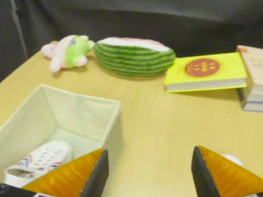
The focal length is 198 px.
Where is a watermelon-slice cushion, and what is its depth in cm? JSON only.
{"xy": [133, 57], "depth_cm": 63.6}
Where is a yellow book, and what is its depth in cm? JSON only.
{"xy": [205, 72], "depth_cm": 63.3}
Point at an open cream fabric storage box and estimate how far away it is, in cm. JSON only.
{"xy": [97, 104], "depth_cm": 36.1}
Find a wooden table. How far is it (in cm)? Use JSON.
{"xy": [182, 138], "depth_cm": 48.6}
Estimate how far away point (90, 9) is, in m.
0.820
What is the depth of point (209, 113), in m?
0.572
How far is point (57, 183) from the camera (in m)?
0.088
